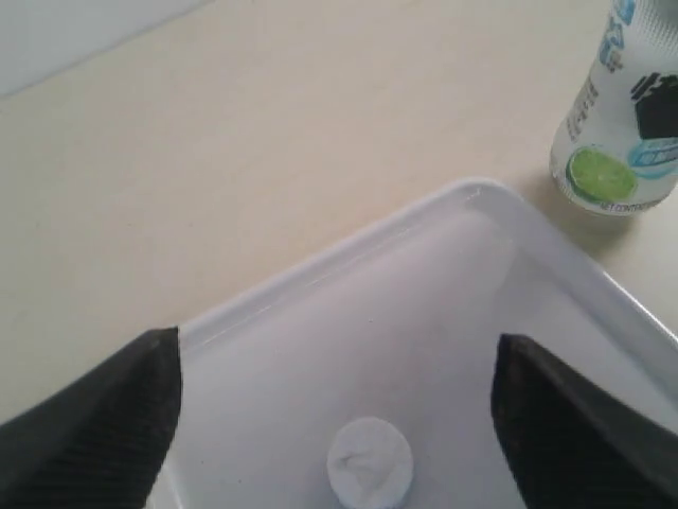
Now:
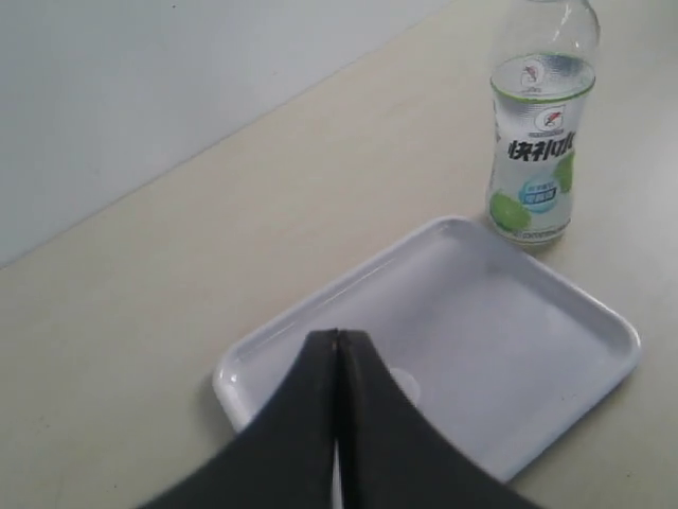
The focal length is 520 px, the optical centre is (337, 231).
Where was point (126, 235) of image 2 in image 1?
[23, 136]
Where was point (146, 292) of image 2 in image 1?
[40, 226]
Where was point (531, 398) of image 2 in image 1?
hidden
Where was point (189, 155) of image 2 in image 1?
[123, 27]
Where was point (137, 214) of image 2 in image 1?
[42, 106]
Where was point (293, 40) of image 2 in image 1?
out of view
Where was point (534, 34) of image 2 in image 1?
out of view
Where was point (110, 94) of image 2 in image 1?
out of view
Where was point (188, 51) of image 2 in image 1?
out of view
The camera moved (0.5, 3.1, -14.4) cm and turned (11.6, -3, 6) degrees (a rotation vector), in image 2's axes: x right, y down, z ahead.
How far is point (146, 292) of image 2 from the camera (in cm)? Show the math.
Match in image 1: (40, 226)
Lens distortion: small
With the camera's turn undone = (40, 226) rotated by (-11.6, 3, -6) degrees = (75, 361)
Shift in x = 75 - 146 = -71 px
Pixels from centre = 75 - 337 = -262 px
Depth = (focal length × move right - pixels from centre × move ahead) / shift = (520 × 0.5 - (-262) × (-14.4)) / (-71) = (260 - 3772.8) / (-71) = -3512.8 / (-71) = 49.5 cm
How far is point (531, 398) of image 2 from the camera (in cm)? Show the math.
Match in image 1: hidden, so can't triangulate
Estimated depth ≈ 35.1 cm
